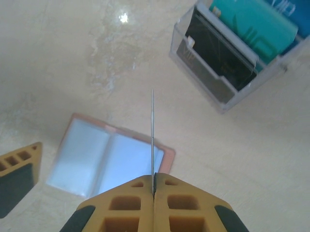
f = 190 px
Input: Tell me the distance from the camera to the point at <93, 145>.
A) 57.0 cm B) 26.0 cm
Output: B)
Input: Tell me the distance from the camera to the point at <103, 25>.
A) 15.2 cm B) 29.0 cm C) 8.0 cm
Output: B)
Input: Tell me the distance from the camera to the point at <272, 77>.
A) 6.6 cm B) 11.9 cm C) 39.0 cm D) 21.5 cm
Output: D)
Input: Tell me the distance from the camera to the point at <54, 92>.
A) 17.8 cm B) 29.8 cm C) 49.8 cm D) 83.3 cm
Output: B)
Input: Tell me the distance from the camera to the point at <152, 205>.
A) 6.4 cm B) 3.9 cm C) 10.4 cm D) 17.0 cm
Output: A)
